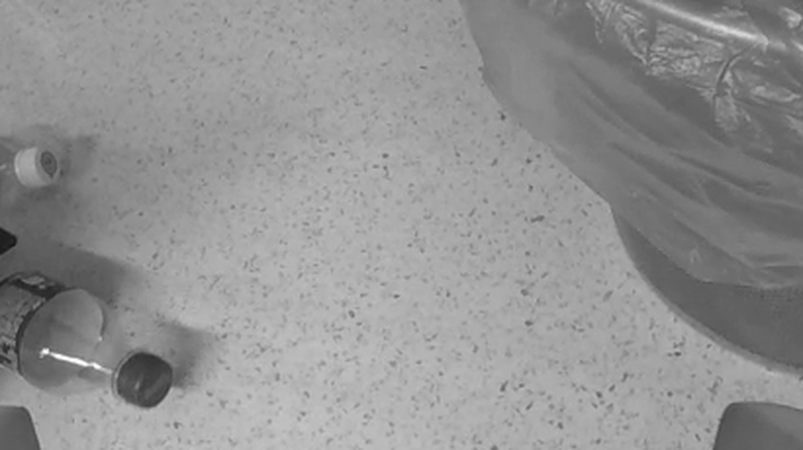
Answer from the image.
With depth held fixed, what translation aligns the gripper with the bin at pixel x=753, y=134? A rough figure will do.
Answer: 0.07 meters to the right and 0.01 meters up in the gripper's frame.
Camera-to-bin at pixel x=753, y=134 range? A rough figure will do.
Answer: That's 0.14 meters.
